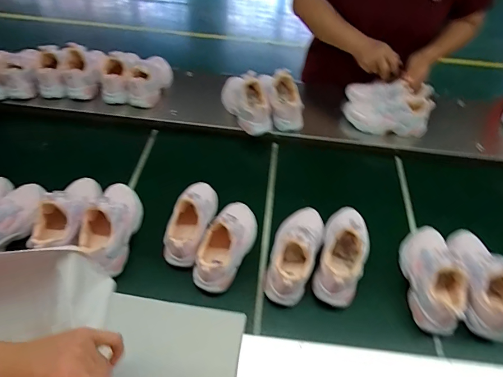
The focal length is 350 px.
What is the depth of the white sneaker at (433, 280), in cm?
63.6
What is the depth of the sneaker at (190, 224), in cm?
69.5
